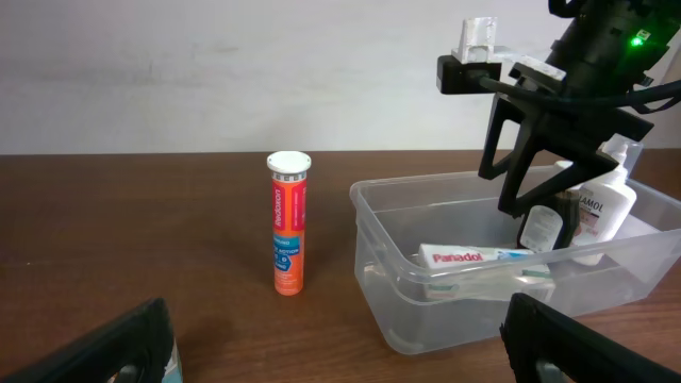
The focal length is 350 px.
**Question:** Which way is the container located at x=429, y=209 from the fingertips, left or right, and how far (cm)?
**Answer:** 9.6 cm right

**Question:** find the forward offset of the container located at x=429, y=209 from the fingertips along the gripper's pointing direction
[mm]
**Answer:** 262 mm

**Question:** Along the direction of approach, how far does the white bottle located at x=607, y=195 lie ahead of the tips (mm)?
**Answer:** 251 mm

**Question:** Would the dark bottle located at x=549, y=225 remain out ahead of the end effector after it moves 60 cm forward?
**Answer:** no

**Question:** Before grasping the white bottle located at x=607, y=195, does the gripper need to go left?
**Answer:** no

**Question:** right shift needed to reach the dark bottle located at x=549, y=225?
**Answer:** yes

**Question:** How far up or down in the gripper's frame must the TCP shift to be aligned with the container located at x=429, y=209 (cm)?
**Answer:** 11.1 cm down

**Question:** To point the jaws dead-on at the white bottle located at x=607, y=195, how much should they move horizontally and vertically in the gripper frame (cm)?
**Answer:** 27.9 cm right, 8.8 cm down

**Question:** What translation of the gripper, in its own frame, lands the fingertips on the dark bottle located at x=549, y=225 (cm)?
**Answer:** 21.9 cm right, 11.8 cm down, 23.9 cm forward

